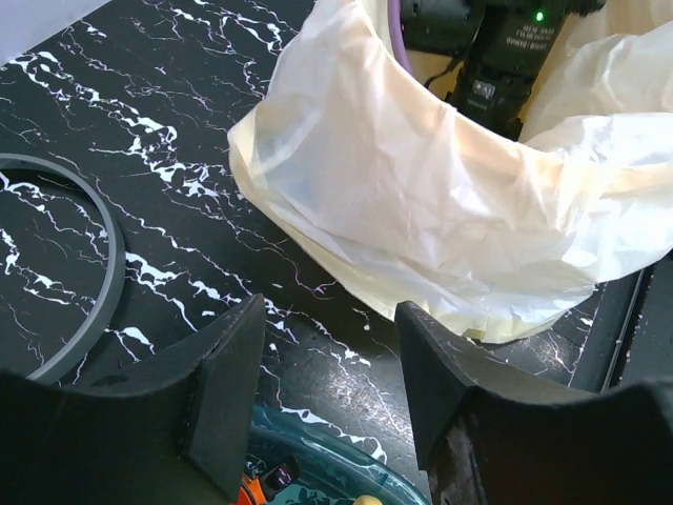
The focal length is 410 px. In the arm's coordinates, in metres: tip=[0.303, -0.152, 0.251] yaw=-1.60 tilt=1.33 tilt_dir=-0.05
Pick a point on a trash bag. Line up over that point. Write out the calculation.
Trash bag: at (426, 209)
Going straight down, the gripper lands at: (303, 397)
Offset right in the image ~ 0.051 m
Offset up in the image ~ 0.068 m
Image right, in the arm's axes = (cos(yaw), sin(yaw)) = (cos(-1.60), sin(-1.60)) = (-0.029, -1.000)
Image up, in the arm's axes = (-sin(yaw), cos(yaw)) = (1.000, -0.029)
Move = offset right * image right + offset up * image up = 0.051 * (-0.029, -1.000) + 0.068 * (1.000, -0.029) = (0.067, -0.053) m
New position = tip + move = (0.303, -0.152) + (0.067, -0.053) = (0.370, -0.205) m
Length of the move = sqrt(0.067**2 + (-0.053)**2) = 0.085 m
Lined up already (within 0.02 m)? 0.085 >= 0.02, so no
